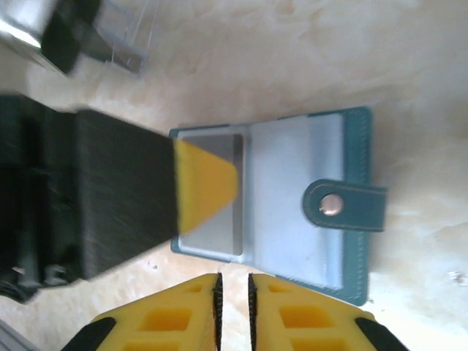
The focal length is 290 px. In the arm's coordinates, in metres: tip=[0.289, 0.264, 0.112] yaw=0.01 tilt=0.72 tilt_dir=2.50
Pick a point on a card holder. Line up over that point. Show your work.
Card holder: at (304, 213)
Spot straight below the gripper: (320, 235)
Error right in the picture ≈ 0.005 m, after correcting for the viewing angle (in raw pixels, the point is left of the landing spot)
Error up in the picture ≈ 0.019 m
Picture right, in the arm's axes = (cos(yaw), sin(yaw)) = (cos(0.01), sin(0.01)) = (1.000, 0.010)
Picture up, in the arm's axes = (-sin(yaw), cos(yaw)) = (-0.010, 1.000)
Move = error right · picture right + error up · picture up = 0.005 · (1.000, 0.010) + 0.019 · (-0.010, 1.000) = (0.005, 0.019) m
Goal = tip + move = (0.289, 0.264) + (0.005, 0.019) = (0.294, 0.283) m
Distance to move = √(0.005² + 0.019²) = 0.01965 m
Lined up before moving (within 0.02 m)? 0.01965 < 0.02, so yes
